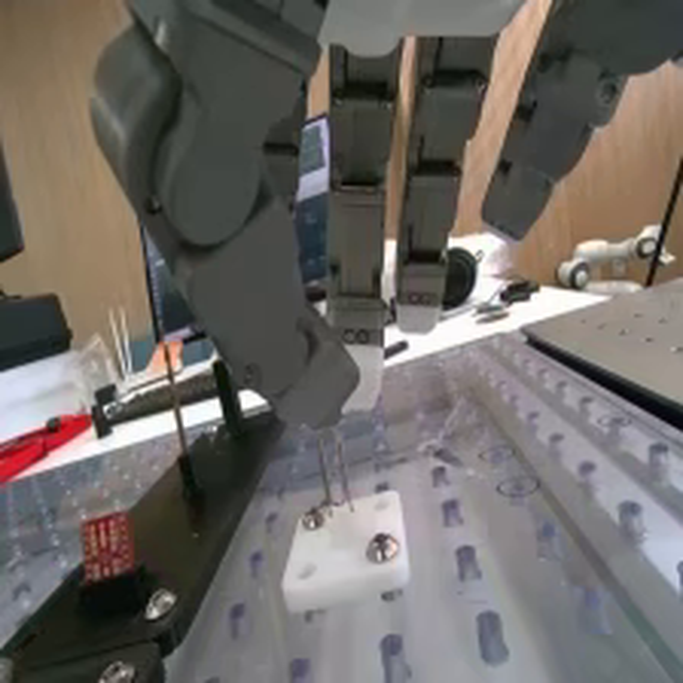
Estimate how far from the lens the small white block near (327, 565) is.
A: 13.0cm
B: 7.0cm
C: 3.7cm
A
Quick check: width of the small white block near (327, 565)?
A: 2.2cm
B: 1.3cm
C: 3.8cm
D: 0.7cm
C
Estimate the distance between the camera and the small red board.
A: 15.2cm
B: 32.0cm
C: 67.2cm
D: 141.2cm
A
